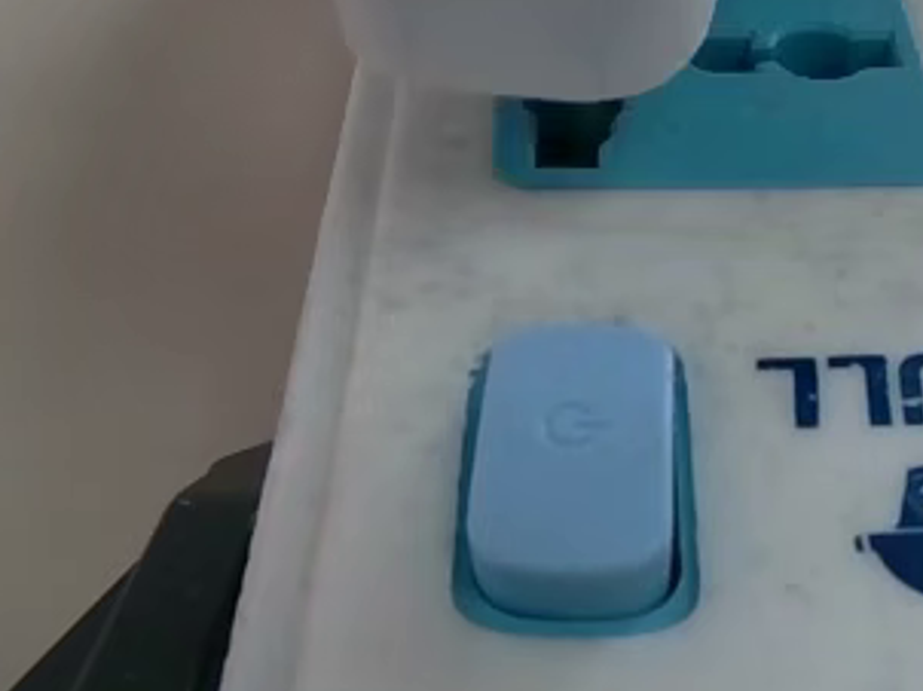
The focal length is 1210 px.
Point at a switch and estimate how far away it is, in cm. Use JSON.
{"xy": [573, 478], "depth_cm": 6.6}
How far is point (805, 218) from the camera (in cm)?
8.1
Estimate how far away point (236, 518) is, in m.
0.079
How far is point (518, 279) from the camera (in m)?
0.079
